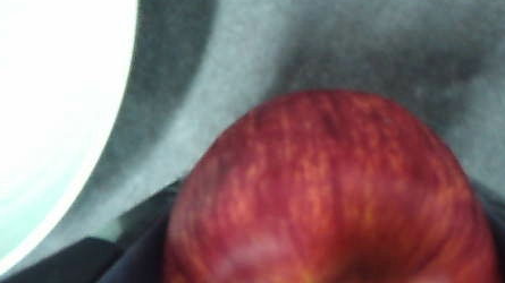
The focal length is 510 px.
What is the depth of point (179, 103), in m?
0.15
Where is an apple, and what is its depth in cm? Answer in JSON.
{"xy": [326, 208], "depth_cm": 8.2}
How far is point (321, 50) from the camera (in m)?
0.15
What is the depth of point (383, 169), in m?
0.09
